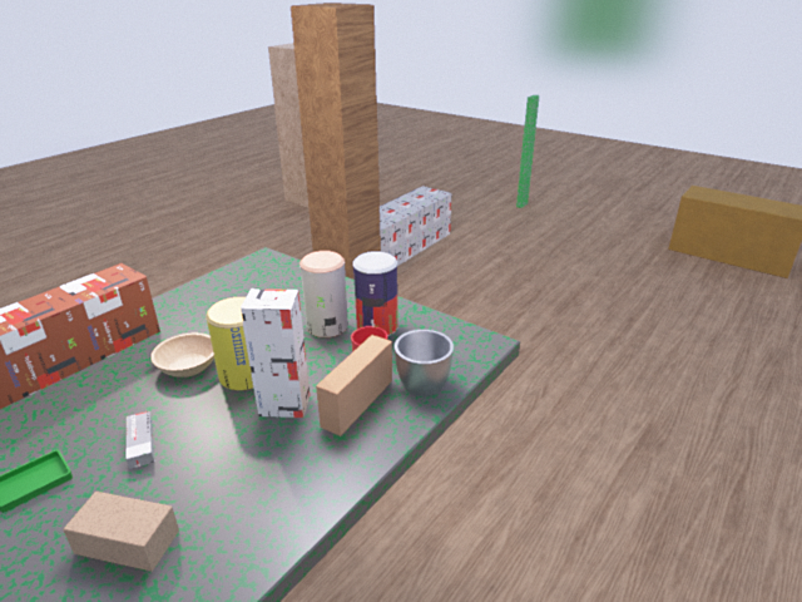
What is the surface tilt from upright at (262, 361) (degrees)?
Approximately 0 degrees.

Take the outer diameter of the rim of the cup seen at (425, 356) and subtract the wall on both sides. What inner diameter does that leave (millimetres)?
Approximately 71 millimeters.

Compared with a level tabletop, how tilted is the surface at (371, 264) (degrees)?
Approximately 2 degrees.

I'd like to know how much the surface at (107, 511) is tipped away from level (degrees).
Approximately 0 degrees.

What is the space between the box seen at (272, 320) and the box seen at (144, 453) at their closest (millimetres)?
Approximately 128 millimeters.

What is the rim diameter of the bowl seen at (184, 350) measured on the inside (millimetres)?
Approximately 83 millimeters.

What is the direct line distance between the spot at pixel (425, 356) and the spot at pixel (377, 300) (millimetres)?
Approximately 113 millimeters.

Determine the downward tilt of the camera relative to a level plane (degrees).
Approximately 30 degrees.

